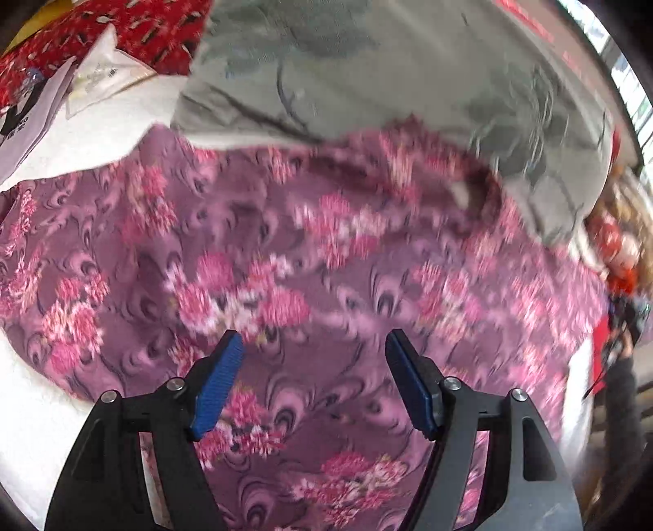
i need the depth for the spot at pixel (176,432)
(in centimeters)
approximately 4.8 cm
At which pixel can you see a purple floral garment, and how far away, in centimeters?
(326,286), 15.2 cm
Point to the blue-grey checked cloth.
not in the image
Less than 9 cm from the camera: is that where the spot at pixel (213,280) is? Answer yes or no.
no
